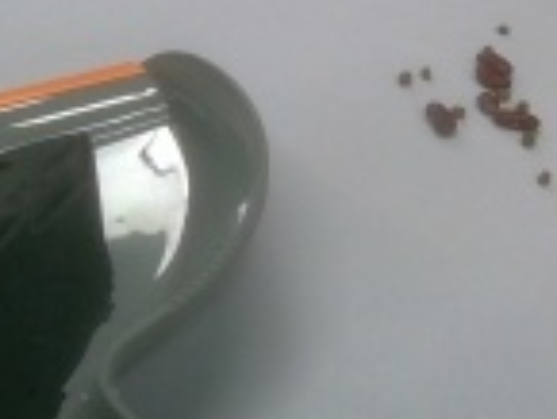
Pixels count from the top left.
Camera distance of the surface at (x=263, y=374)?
approximately 19.7 cm
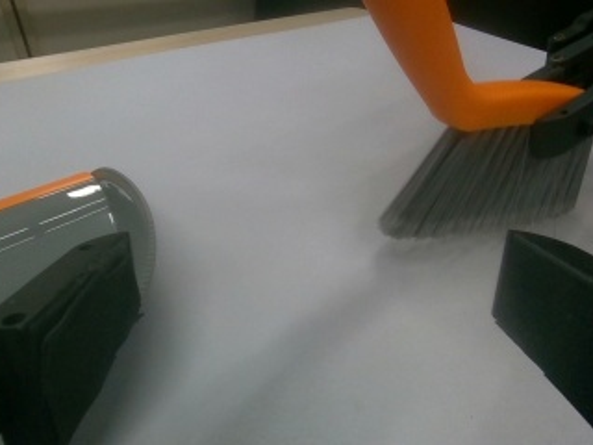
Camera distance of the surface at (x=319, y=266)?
approximately 20.6 cm
